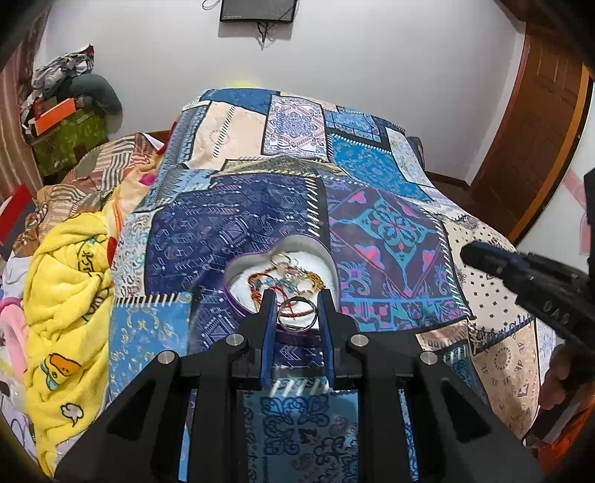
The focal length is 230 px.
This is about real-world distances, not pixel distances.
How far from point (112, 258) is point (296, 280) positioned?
304 millimetres

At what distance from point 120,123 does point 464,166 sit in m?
2.931

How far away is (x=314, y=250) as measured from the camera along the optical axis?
0.217 metres

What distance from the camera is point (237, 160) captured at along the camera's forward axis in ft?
1.512

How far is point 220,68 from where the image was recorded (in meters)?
1.006

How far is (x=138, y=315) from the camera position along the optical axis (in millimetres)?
200

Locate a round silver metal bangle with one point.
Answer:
(296,313)

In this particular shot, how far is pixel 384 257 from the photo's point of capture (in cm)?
25.9

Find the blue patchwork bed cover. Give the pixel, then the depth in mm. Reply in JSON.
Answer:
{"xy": [231, 219], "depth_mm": 244}

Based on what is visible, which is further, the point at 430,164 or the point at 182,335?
the point at 430,164

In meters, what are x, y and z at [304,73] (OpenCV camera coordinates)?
(0.033, -0.999, 1.106)

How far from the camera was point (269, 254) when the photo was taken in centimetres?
20.7

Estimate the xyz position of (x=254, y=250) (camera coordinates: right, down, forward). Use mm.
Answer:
(-46, 11, 238)

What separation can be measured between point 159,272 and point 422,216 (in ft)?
1.215

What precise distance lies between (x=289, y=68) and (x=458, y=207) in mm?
1210

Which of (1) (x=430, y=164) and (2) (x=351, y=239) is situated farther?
(1) (x=430, y=164)

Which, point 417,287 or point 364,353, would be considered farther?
point 417,287

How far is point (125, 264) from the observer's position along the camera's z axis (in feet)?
0.742

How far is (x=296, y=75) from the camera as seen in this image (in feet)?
3.669
